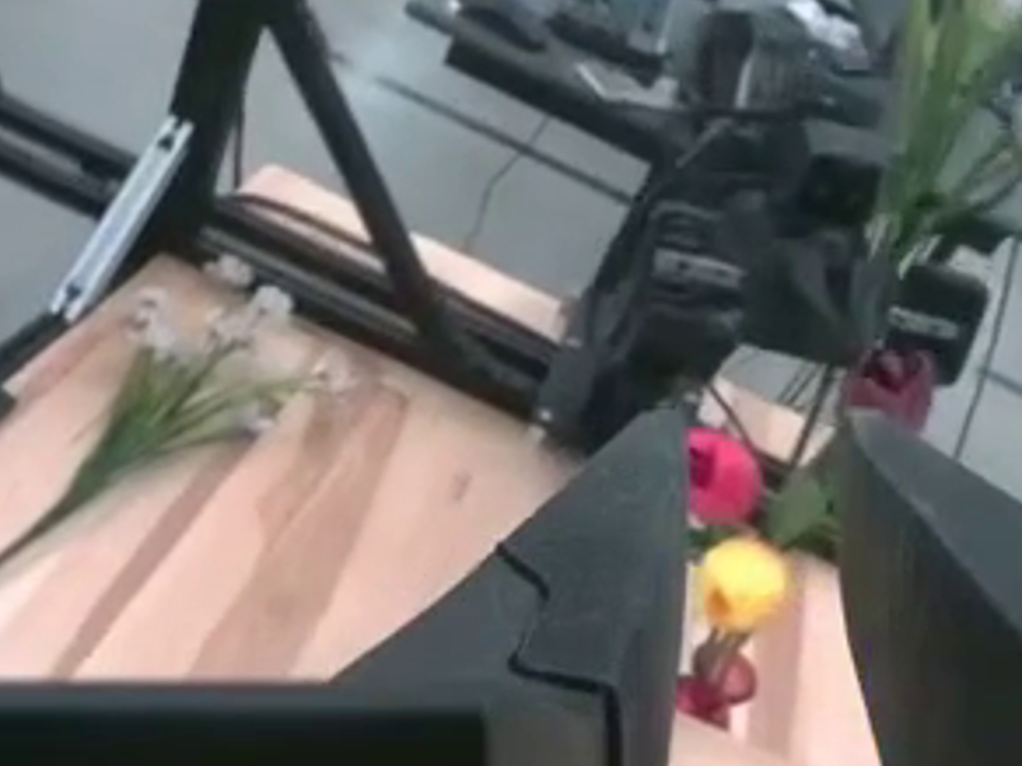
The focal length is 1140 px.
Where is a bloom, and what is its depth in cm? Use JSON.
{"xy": [743, 568], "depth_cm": 39.8}
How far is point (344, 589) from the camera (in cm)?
65.5
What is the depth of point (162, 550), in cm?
62.1
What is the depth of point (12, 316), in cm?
186.7
